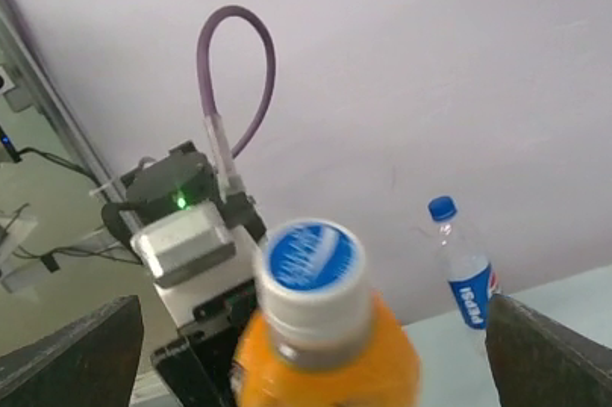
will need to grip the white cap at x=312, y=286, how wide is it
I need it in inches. 1.2 in
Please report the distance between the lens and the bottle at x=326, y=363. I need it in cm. 18.0 cm
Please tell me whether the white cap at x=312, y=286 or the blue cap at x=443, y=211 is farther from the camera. The blue cap
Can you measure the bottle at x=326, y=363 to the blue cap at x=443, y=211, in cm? 53.6 cm
